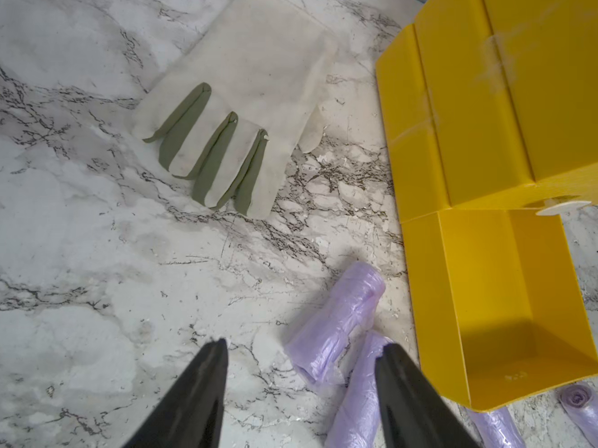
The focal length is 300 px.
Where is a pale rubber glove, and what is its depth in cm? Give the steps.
Location: (230, 107)
Opposite edges: (189, 52), (295, 144)
Apparent span = sqrt((295 - 189)**2 + (144 - 52)**2) = 140 px
Actual span ~ 13.8 cm
Depth = focal length * actual span / apparent span = 300 * 13.8 / 140 = 29.6 cm
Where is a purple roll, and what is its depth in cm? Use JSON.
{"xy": [314, 347], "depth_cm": 24.6}
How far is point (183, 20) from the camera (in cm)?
32.5
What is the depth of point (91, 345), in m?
0.23
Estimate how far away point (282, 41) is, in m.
0.36
